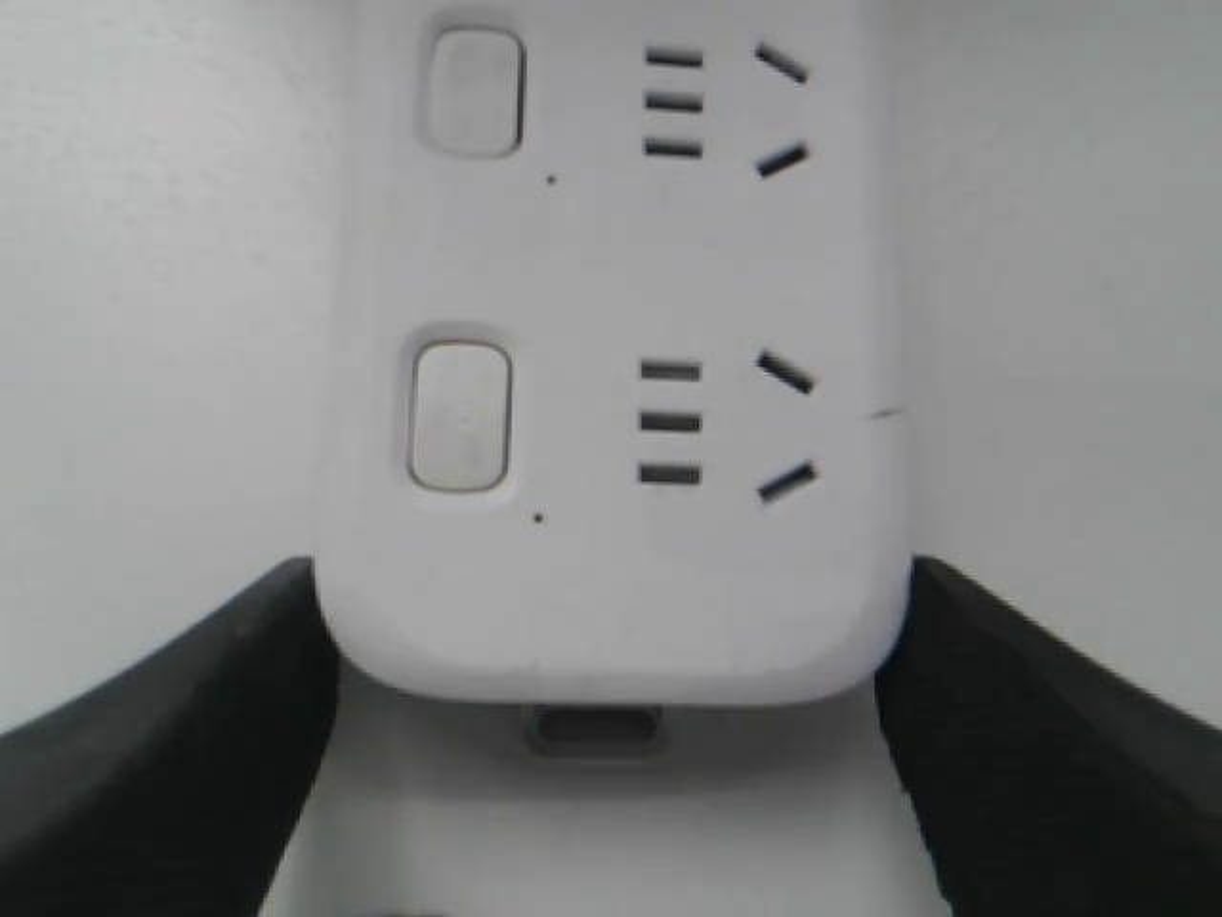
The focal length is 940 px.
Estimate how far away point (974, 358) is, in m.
0.148
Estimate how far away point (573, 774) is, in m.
0.127
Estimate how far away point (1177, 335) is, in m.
0.154
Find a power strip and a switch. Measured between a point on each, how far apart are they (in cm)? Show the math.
Power strip: at (613, 482), depth ≈ 10.9 cm
Switch: at (461, 409), depth ≈ 11.0 cm
Gap in the image plane ≈ 2.0 cm
Depth gap = 11.0 - 10.9 = 0.1 cm
Straight-line distance = sqrt(gap in the image plane^2 + depth gap^2) = sqrt(2.0^2 + 0.1^2) = 2.0 cm
